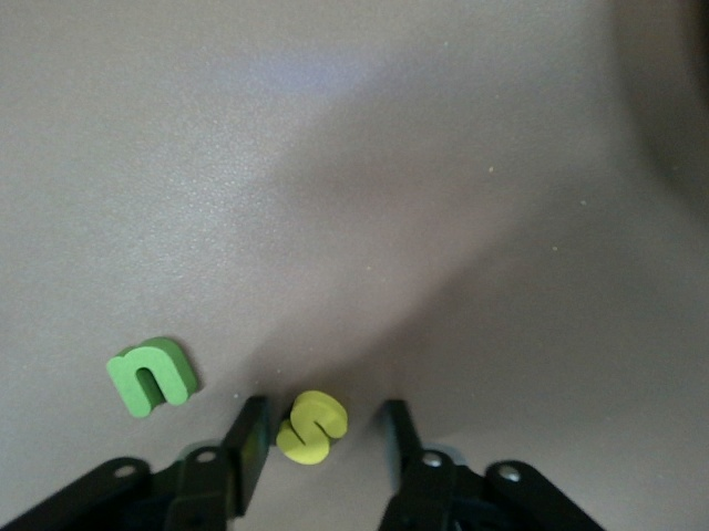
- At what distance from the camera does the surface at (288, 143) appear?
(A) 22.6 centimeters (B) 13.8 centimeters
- (B) 13.8 centimeters
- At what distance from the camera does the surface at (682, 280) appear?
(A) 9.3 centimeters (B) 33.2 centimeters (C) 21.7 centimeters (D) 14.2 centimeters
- (D) 14.2 centimeters
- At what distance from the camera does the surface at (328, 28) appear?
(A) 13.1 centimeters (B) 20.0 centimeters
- (A) 13.1 centimeters
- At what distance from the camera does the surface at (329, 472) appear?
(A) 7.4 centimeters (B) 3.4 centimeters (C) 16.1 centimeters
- (C) 16.1 centimeters
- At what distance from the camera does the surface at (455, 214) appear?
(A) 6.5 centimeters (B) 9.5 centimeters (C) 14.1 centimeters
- (C) 14.1 centimeters
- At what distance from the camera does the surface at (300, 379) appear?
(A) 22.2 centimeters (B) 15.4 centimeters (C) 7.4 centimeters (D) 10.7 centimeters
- (B) 15.4 centimeters
